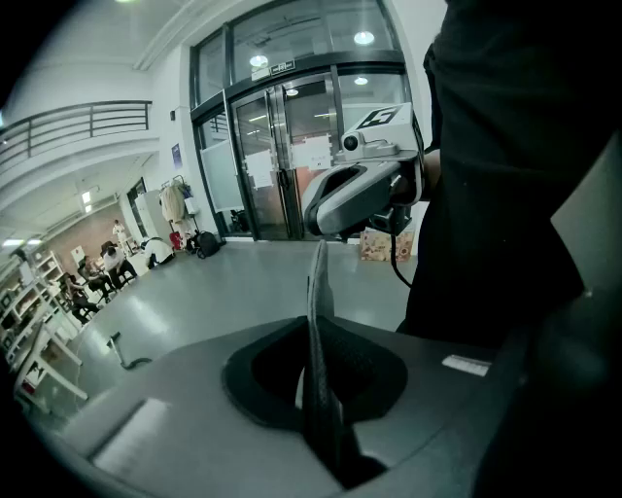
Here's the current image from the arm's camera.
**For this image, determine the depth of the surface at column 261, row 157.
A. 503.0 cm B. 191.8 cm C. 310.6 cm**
B

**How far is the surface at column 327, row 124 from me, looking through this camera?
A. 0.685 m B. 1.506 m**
B

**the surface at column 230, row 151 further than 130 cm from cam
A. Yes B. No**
A

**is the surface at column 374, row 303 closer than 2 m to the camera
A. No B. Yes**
B

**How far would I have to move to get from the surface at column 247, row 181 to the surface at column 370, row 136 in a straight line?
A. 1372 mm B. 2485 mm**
B

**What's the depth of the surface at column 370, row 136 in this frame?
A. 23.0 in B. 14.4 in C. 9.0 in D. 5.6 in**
D

